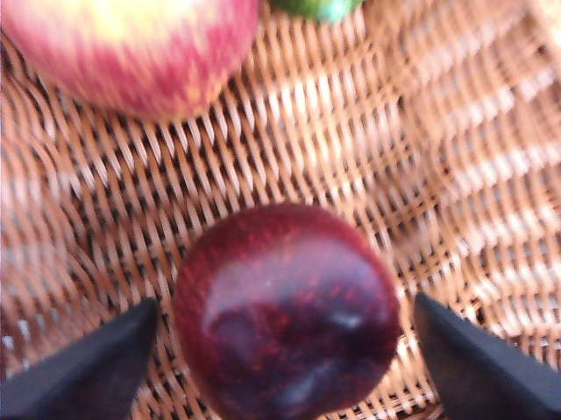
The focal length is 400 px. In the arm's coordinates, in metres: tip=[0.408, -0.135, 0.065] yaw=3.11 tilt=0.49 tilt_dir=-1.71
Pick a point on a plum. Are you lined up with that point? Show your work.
Plum: at (287, 311)
Where the gripper would land: (290, 306)
Offset right in the picture ~ -0.002 m
Offset up in the picture ~ 0.002 m
Picture right, in the arm's axes = (cos(yaw), sin(yaw)) = (cos(3.11), sin(3.11)) = (-1.000, 0.032)
Picture up, in the arm's axes = (-sin(yaw), cos(yaw)) = (-0.032, -1.000)
Move = offset right * picture right + offset up * picture up = -0.002 * (-1.000, 0.032) + 0.002 * (-0.032, -1.000) = (0.002, -0.002) m
Target = tip + move = (0.408, -0.135) + (0.002, -0.002) = (0.410, -0.137) m
Length of the move = sqrt(0.002**2 + (-0.002)**2) = 0.003 m
Lined up (within 0.02 m)? 0.003 < 0.02, so yes
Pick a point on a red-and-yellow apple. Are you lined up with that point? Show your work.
Red-and-yellow apple: at (131, 52)
Where the gripper would land: (290, 306)
Offset right in the picture ~ -0.039 m
Offset up in the picture ~ 0.063 m
Picture right, in the arm's axes = (cos(yaw), sin(yaw)) = (cos(3.11), sin(3.11)) = (-1.000, 0.032)
Picture up, in the arm's axes = (-sin(yaw), cos(yaw)) = (-0.032, -1.000)
Move = offset right * picture right + offset up * picture up = -0.039 * (-1.000, 0.032) + 0.063 * (-0.032, -1.000) = (0.037, -0.064) m
Target = tip + move = (0.408, -0.135) + (0.037, -0.064) = (0.445, -0.199) m
Length of the move = sqrt(0.037**2 + (-0.064)**2) = 0.074 m
Lined up (within 0.02 m)? 0.074 >= 0.02, so no
